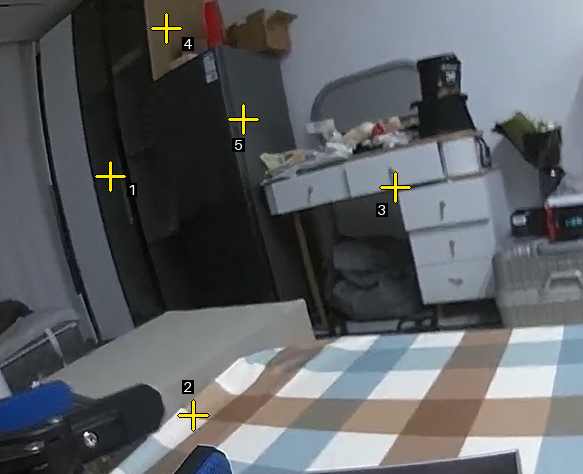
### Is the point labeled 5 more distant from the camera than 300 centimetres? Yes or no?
no

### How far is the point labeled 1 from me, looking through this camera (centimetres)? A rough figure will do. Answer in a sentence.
In camera coordinates, the point labeled 1 has a depth of 281 centimetres.

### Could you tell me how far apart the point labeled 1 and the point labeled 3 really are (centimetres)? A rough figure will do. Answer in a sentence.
distance from the point labeled 1 to the point labeled 3 is roughly 188 centimetres

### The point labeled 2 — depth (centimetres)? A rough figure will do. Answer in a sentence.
The estimated depth of the point labeled 2 from the camera is 55 centimetres.

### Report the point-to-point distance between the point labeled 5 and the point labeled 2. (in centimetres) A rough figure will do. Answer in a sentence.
The distance of the point labeled 5 from the point labeled 2 is about 180 centimetres.

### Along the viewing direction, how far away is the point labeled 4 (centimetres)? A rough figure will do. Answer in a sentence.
The point labeled 4 has a depth from the camera of 248 centimetres.

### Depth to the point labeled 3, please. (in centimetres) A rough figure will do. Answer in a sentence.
The point labeled 3 appears at a camera distance of 176 centimetres.

